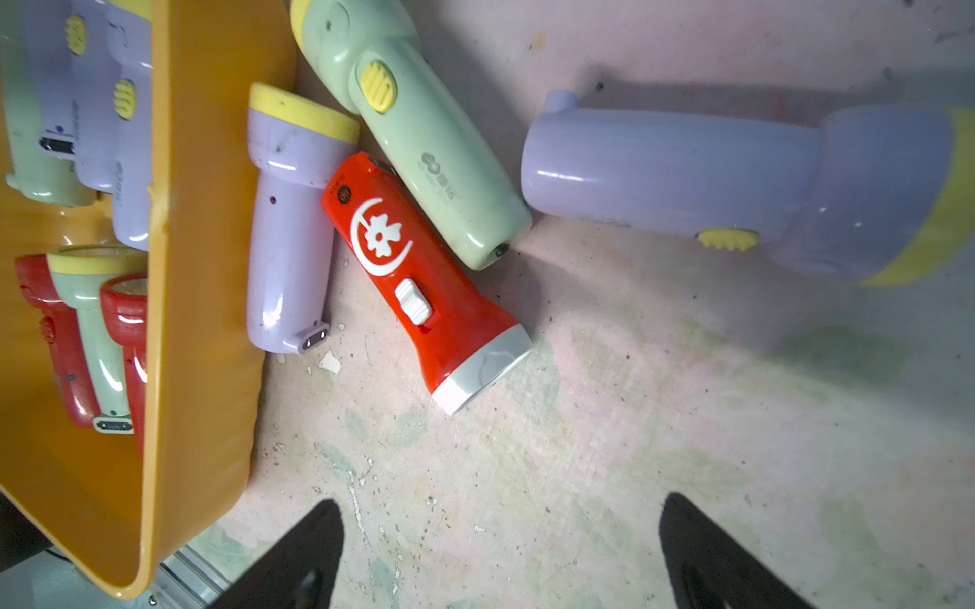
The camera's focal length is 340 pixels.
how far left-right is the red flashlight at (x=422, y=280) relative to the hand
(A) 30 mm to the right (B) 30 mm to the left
(B) 30 mm to the left
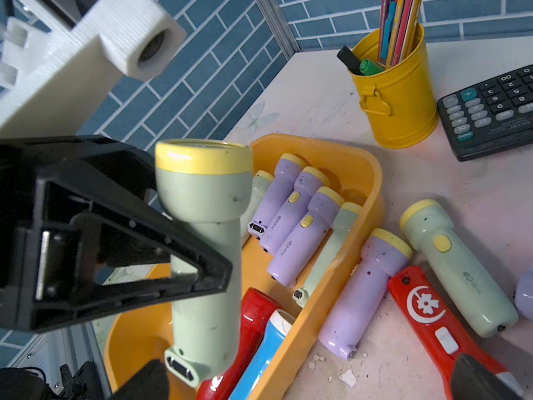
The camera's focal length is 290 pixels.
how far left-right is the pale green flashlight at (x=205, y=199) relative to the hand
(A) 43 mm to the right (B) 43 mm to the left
(B) 43 mm to the left
